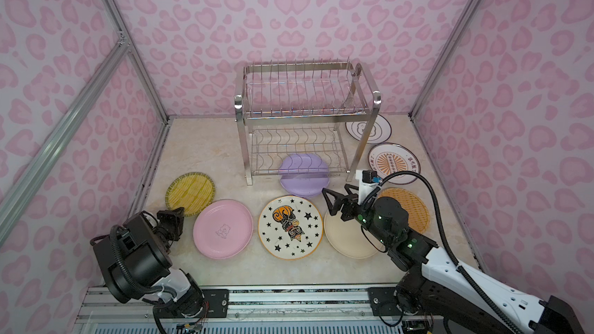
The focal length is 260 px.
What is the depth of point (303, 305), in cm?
75.6
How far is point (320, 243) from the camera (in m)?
0.84
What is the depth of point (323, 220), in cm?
87.6
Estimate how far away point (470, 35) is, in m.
0.92
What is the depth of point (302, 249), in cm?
83.1
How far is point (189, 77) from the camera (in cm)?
110.1
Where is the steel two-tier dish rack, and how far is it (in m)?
(296, 107), 1.243 m
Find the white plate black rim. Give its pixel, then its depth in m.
(381, 130), 1.162 m
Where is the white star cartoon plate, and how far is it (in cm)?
(290, 227), 88.6 cm
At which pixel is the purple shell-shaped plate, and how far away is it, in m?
(303, 174), 1.035 m
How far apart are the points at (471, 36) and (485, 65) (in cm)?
12.7
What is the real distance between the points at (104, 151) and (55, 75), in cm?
27.8
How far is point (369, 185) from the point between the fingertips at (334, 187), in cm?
13.2
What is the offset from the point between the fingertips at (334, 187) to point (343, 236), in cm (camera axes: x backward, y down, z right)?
-7.6, 17.4, 4.7
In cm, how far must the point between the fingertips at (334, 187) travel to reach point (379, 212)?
20.7
